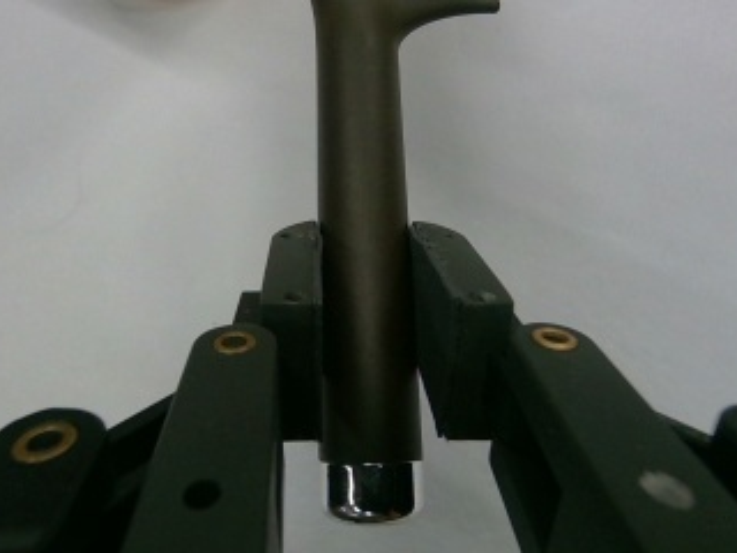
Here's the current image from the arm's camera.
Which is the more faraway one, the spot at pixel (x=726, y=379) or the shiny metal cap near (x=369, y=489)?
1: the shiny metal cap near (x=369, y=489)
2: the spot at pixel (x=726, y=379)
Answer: 2: the spot at pixel (x=726, y=379)
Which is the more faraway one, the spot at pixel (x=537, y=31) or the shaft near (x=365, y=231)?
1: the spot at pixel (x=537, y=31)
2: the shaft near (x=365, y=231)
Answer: 1: the spot at pixel (x=537, y=31)
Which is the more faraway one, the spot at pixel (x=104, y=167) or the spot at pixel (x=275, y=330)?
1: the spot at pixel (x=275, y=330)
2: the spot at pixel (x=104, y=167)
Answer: 2: the spot at pixel (x=104, y=167)
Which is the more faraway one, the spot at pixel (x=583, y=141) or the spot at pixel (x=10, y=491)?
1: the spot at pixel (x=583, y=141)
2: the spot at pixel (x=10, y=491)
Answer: 1: the spot at pixel (x=583, y=141)
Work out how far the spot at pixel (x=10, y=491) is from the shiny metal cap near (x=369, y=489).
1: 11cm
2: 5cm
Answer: 2: 5cm
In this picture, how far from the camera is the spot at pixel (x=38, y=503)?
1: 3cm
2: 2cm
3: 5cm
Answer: 3: 5cm
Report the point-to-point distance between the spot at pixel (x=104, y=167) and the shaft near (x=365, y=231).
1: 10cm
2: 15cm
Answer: 2: 15cm
